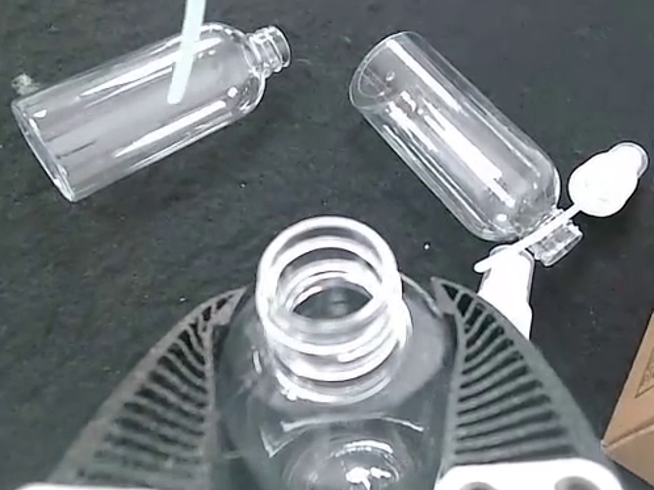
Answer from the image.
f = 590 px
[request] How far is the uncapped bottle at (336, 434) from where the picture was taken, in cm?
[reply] Approximately 11.1 cm.
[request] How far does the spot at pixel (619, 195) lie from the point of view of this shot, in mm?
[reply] Approximately 232 mm.
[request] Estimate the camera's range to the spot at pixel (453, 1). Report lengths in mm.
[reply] Approximately 311 mm.
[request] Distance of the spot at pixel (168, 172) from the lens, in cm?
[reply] Approximately 24.6 cm.
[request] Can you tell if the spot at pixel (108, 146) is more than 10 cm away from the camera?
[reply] Yep.
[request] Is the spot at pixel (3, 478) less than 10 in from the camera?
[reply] Yep.
